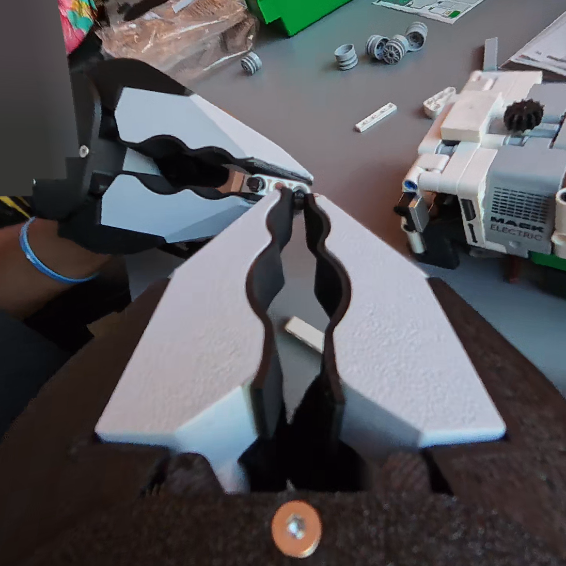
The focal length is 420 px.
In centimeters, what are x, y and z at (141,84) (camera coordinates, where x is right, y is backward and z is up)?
(-6.3, -18.2, 9.1)

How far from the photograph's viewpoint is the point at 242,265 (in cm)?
10.0

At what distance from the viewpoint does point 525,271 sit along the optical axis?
0.19 meters

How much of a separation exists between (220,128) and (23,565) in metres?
0.14

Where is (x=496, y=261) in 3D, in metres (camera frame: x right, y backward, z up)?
(0.104, -0.197, 0.013)

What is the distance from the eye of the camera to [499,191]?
0.15 meters

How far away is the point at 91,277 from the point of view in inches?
14.11

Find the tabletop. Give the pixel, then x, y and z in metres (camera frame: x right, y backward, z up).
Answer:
[345,89], at (0.053, -0.331, 0.166)

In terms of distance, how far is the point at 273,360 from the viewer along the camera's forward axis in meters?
0.08

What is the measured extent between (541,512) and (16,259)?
382 millimetres

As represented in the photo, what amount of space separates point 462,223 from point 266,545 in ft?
0.51

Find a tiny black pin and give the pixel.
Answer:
(298, 195)

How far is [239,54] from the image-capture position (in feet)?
1.48

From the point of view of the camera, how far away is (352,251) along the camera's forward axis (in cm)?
10.3

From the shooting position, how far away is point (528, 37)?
272mm
